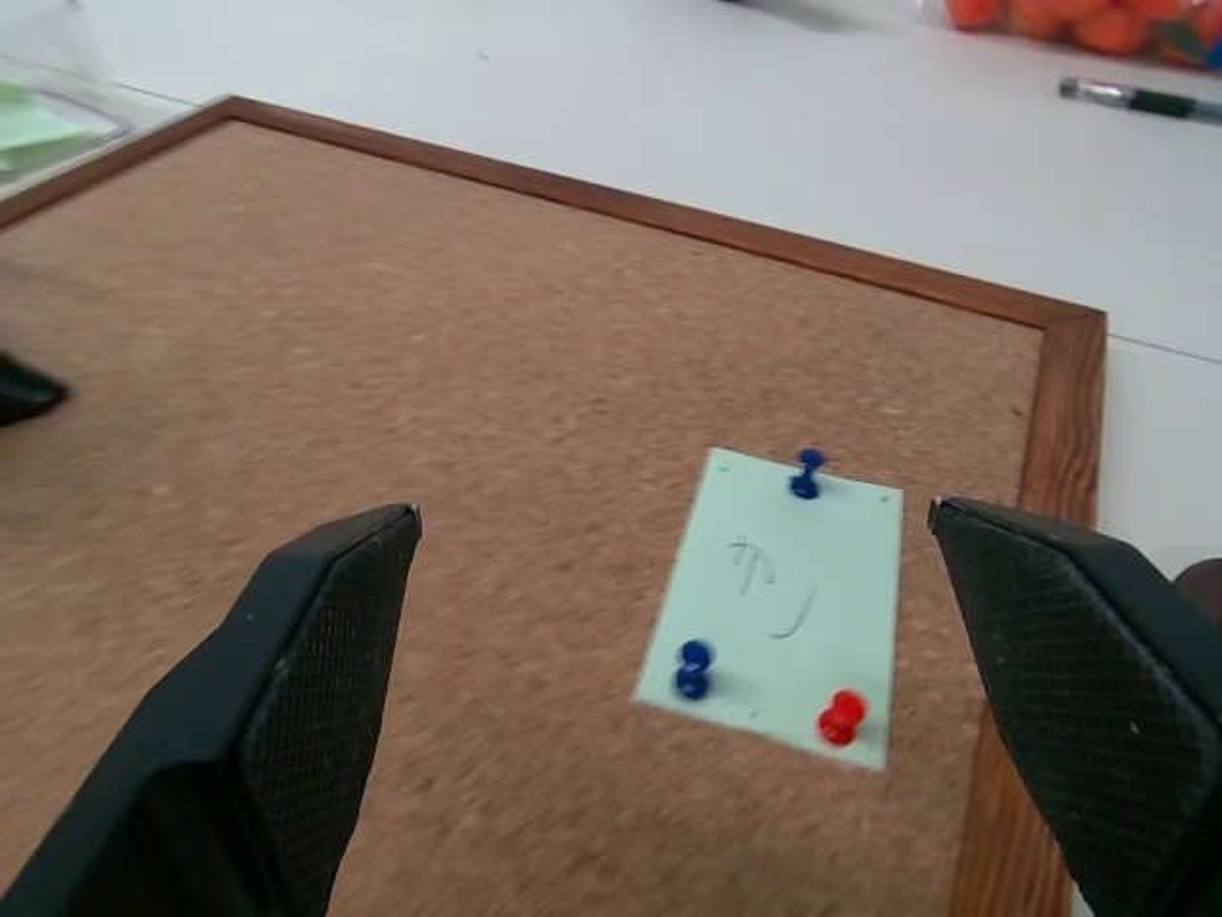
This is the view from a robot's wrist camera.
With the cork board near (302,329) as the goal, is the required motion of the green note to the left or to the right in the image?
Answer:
left
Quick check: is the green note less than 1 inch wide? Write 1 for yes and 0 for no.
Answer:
0
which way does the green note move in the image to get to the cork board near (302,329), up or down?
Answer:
up
